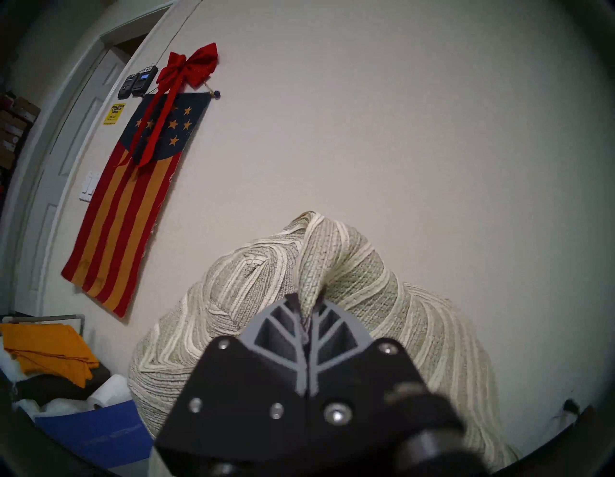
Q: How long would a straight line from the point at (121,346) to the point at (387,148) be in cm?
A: 88.4 centimeters
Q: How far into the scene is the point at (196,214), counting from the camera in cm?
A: 60.7 centimeters
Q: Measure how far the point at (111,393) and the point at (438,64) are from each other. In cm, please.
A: 119.3 centimeters
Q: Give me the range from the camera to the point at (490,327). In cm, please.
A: 41.1 centimeters
